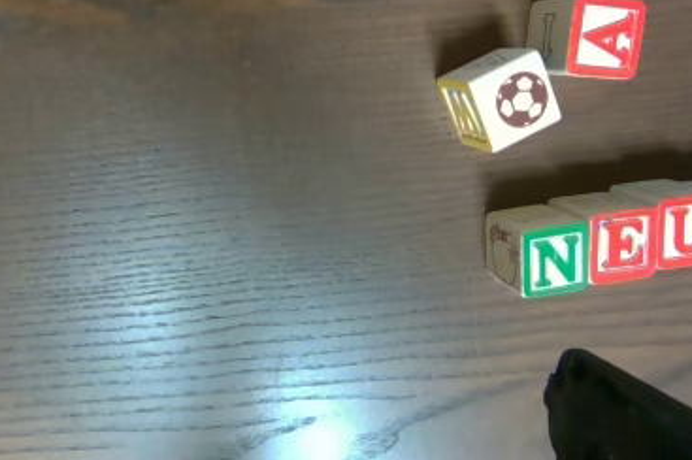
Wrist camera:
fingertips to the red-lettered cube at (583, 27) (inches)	8.0
